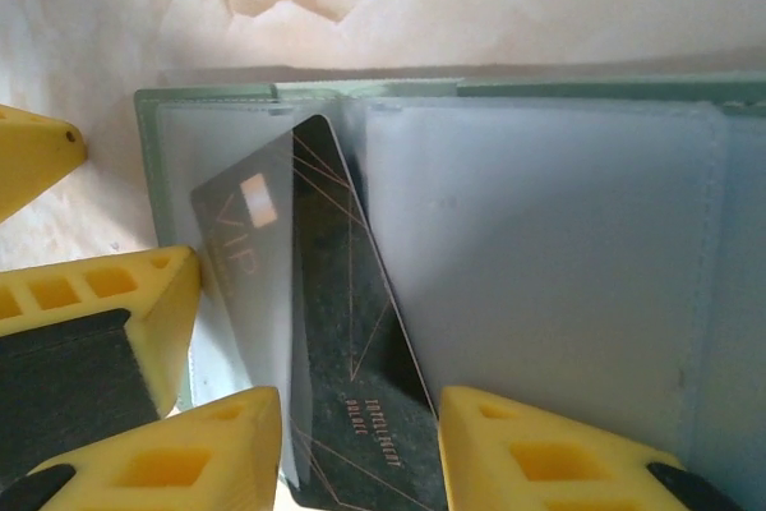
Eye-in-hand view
Q1. Is the card holder at x=524, y=268 left or right of the robot hand?
A1. right

Q2. Estimate the left/right move needed to align the gripper with the black credit card at x=346, y=332. Give it in centimetres. Use signs: + is left.
A2. 0.3

Q3. What depth does the camera see the card holder at x=524, y=268 at? Give it in centimetres.
A3. 8.5

Q4. camera image wise should i go up or down to be aiming at the card holder at x=524, y=268
A4. up

Q5. From the fingertips, how far forward (along the gripper axis) is the black credit card at x=346, y=332? Give it in centimetres.
A5. 1.9

Q6. In the wrist cam view, is the black credit card at x=346, y=332 up or down from where the gripper points, and by how much? Give it in centimetres. Positive means down.
A6. -0.3

